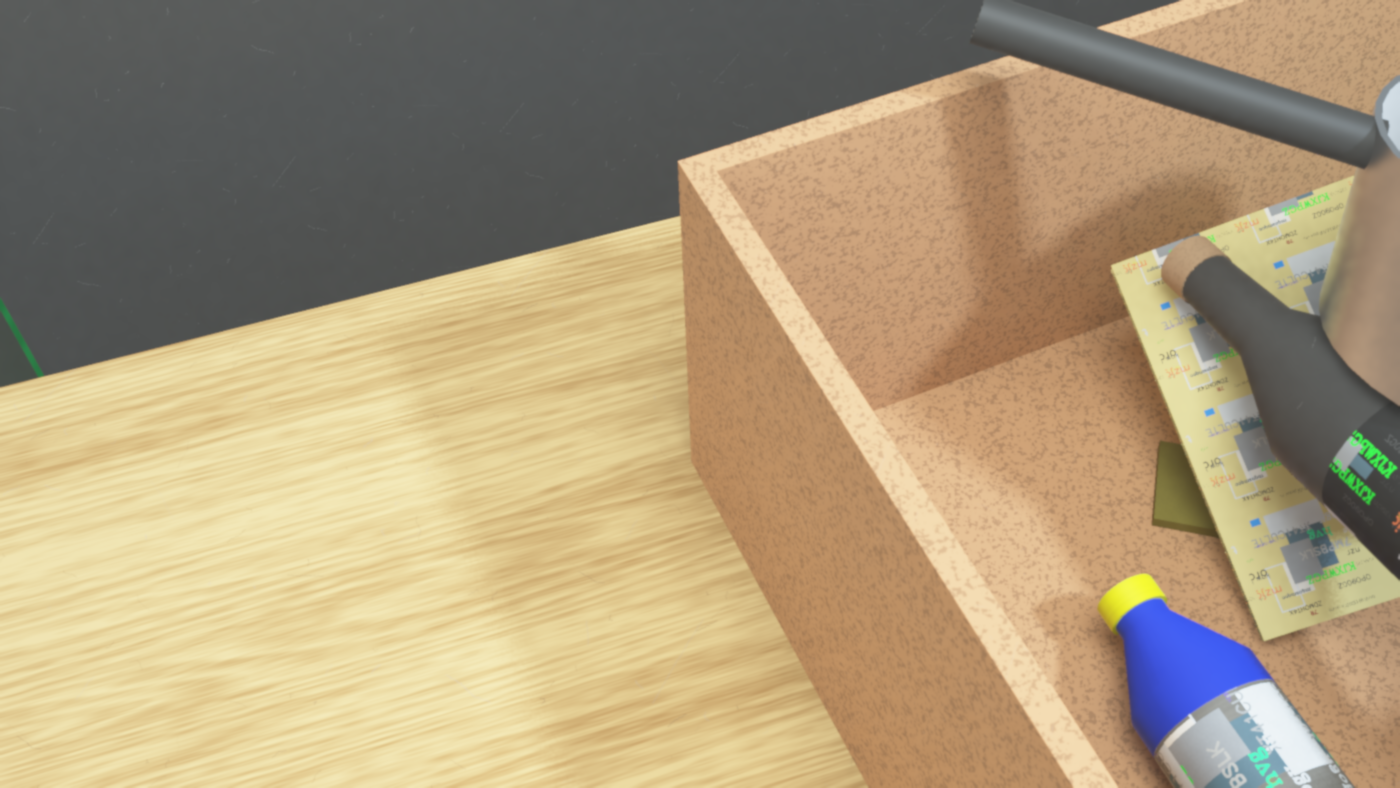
lens-to-surface at (x=680, y=307) distance (mm)	908
the surface at (x=1299, y=396) / the bottle at (x=1209, y=702) distance (mm)	139
the bottle at (x=1209, y=702) camera distance (mm)	672
the surface at (x=1384, y=157)/the surface at (x=634, y=716) closer to camera	surface at (x=1384, y=157)
